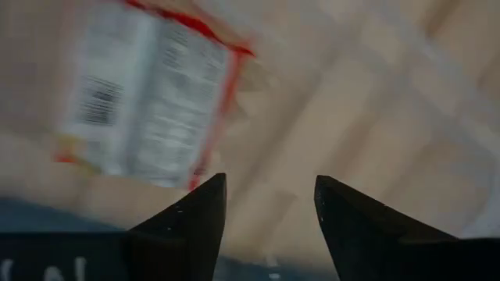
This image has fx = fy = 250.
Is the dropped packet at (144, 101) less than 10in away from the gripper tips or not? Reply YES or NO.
YES.
